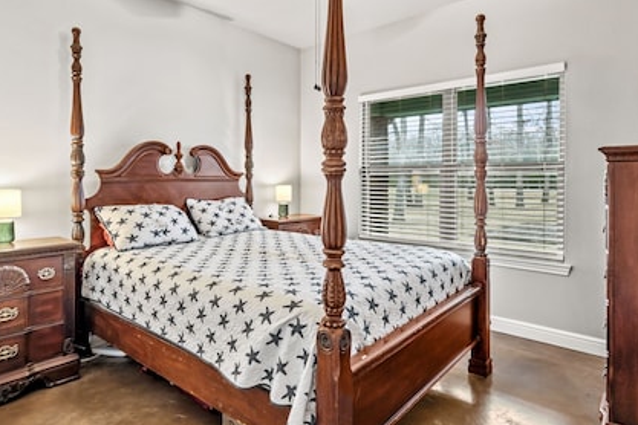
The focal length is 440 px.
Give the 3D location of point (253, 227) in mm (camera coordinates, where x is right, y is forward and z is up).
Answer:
(-603, 4005, -122)

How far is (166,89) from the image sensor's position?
3804 millimetres

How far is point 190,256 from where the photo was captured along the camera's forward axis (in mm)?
2816

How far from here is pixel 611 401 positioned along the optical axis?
2.14 meters

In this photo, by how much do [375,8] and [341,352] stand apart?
3.32 metres

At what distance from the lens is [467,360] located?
325cm

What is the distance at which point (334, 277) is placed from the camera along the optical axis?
5.41 ft

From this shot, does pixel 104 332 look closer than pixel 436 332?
No

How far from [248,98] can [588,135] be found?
9.70ft

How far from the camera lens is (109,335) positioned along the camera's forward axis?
2824 millimetres

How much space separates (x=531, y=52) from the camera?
136 inches

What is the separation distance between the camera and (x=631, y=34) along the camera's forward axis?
9.94 ft

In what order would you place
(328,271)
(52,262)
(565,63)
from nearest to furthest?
1. (328,271)
2. (52,262)
3. (565,63)

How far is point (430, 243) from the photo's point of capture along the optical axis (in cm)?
415

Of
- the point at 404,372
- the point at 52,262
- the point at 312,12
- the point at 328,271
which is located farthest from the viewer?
the point at 312,12

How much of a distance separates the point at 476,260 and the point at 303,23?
2832mm

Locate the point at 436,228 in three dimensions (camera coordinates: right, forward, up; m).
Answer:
(1.08, 4.12, -0.13)

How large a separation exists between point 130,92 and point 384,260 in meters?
2.51

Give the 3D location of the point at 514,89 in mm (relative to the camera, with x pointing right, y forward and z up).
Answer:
(1582, 3555, 1006)

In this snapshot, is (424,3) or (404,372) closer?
(404,372)

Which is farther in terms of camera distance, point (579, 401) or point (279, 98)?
point (279, 98)

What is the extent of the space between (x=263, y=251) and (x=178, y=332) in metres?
0.89

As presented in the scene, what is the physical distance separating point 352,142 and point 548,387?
9.02 ft
